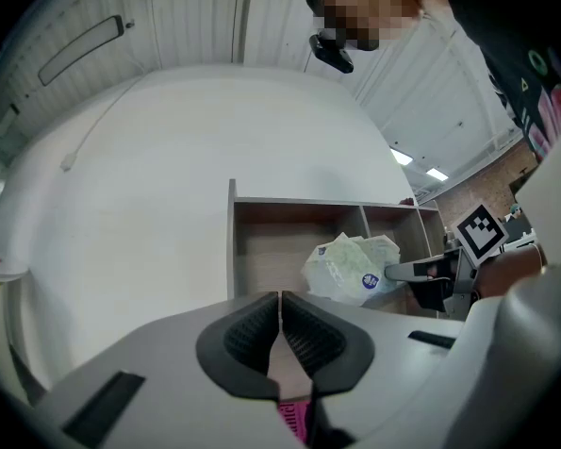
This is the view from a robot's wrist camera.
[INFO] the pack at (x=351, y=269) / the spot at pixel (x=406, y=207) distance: 0.412 metres.
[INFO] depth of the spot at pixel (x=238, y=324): 0.062 metres.
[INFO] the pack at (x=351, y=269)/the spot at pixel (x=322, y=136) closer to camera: The pack at (x=351, y=269).
